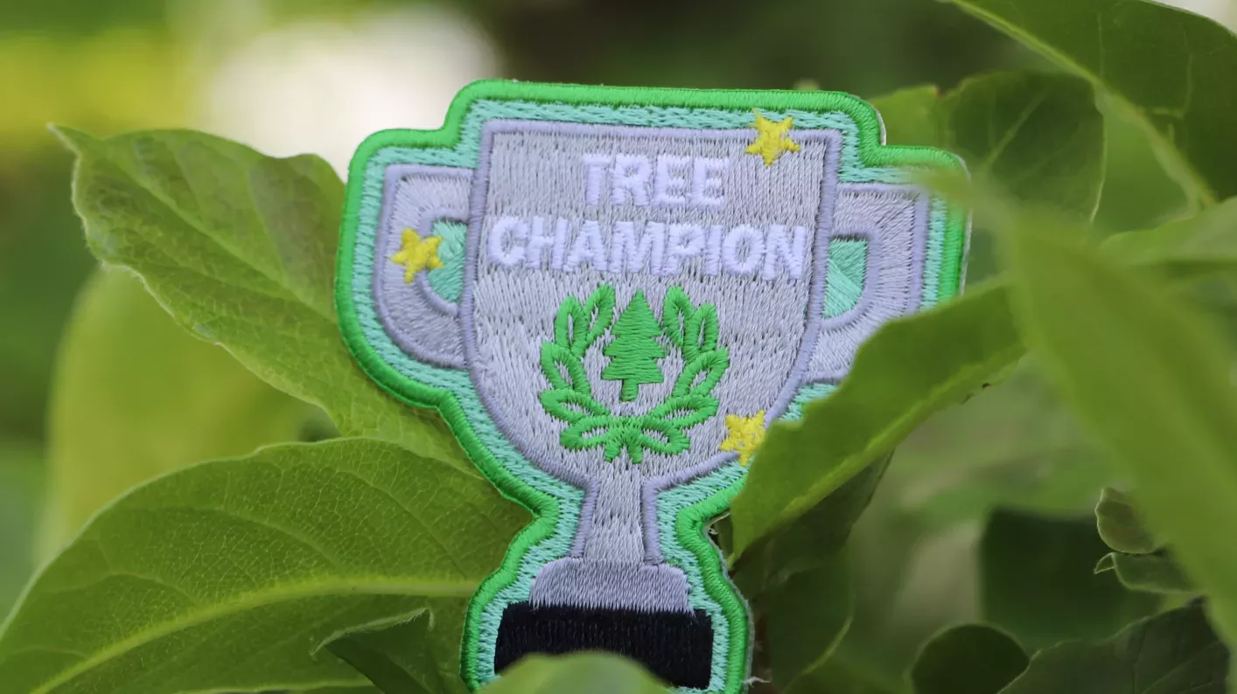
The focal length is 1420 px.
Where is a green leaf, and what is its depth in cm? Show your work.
Pixel: (241, 262)
Endpoints: (62, 128), (496, 496)
Span in pixels = sqrt((496 - 62)^2 + (496 - 128)^2) = 569 px
Physical span ≈ 6.8 cm
Depth = focal length * physical span / span in pixels = 1420 * 6.8 / 569 = 17.0 cm
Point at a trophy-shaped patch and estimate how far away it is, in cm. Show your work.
Pixel: (631, 329)
Endpoints: (472, 684), (740, 92)
Span in pixels = sqrt((740 - 472)^2 + (684 - 92)^2) = 650 px
Physical span ≈ 7.6 cm
Depth = focal length * physical span / span in pixels = 1420 * 7.6 / 650 = 16.6 cm
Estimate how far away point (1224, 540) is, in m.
0.113
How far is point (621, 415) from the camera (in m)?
0.164
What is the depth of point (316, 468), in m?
0.156
